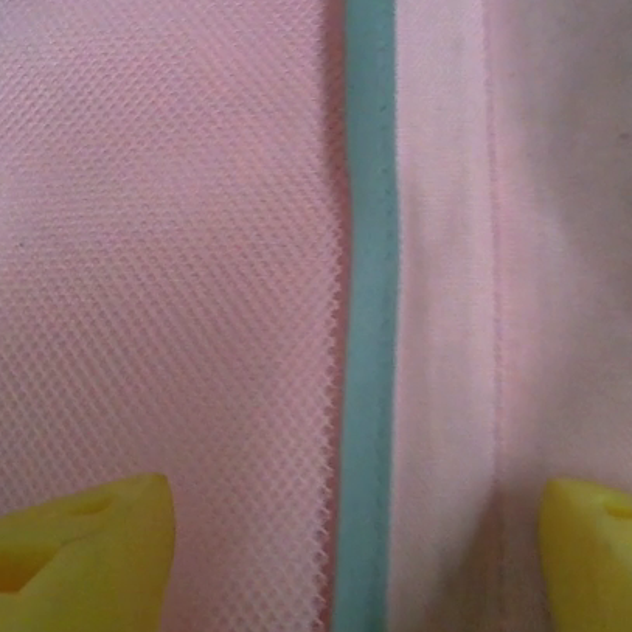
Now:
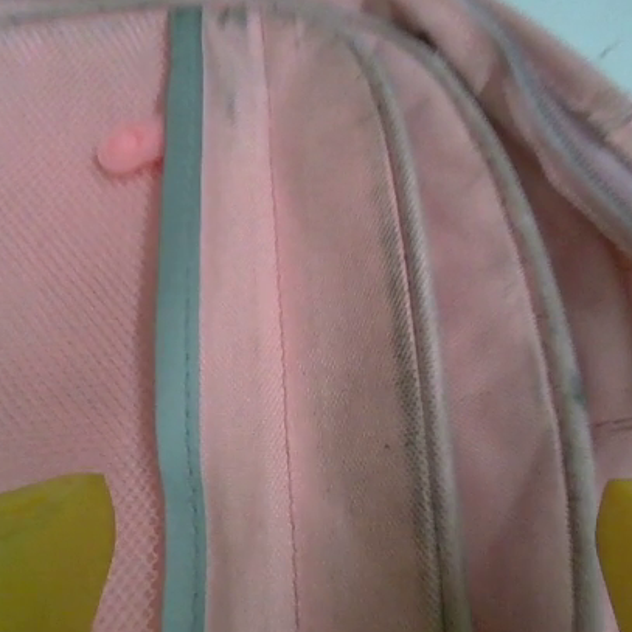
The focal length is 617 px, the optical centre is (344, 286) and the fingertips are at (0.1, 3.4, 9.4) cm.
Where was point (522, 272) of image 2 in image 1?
out of view
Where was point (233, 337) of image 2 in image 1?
[432, 35]
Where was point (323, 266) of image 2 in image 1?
out of view
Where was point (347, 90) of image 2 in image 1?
out of view
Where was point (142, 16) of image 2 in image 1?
out of view
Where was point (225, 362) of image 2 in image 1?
[421, 60]
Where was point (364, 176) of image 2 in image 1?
out of view
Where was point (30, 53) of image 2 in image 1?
out of view
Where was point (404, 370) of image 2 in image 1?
out of view
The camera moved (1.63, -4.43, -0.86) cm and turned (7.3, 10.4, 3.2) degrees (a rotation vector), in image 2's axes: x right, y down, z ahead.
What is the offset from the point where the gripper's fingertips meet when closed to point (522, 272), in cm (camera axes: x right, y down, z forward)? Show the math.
Same point in image 1: out of view, so can't triangulate
Depth ≈ 13.5 cm
Right of the camera = (x - centre x) · depth / focal length = (522 - 344) · 13.5 / 617 = 3.9 cm
Down from the camera = (y - centre y) · depth / focal length = (272 - 286) · 13.5 / 617 = -0.3 cm
Offset = (right, down, depth) - fingertips = (3.9, -0.3, 13.5) - (0.1, 3.4, 9.4) = (3.8, -3.7, 4.1) cm
Between the fingers? no
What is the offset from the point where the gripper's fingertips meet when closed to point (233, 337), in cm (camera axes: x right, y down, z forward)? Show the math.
Same point in image 1: (432, 35)
Lens distortion: small
With the camera's turn undone = (432, 35) rotated by (-7.3, -10.4, -3.2) degrees = (307, 123)
Shift in y = 123 - 337 = -214 px
Pixels from centre = 123 - 286 = -163 px
Depth = (focal length · move down - pixels from centre · move ahead) / shift = (617 · (-4.43) - (-163) · (-0.86)) / (-214) = (-2733.31 - 140.18) / (-214) = -2873.49 / (-214) = 13.4 cm
Right of the camera = (x - centre x) · depth / focal length = (233 - 344) · 13.4 / 617 = -2.4 cm
Down from the camera = (y - centre y) · depth / focal length = (337 - 286) · 13.4 / 617 = 1.1 cm
Offset = (right, down, depth) - fingertips = (-2.4, 1.1, 13.4) - (0.1, 3.4, 9.4) = (-2.5, -2.3, 4.0) cm
Between the fingers? no
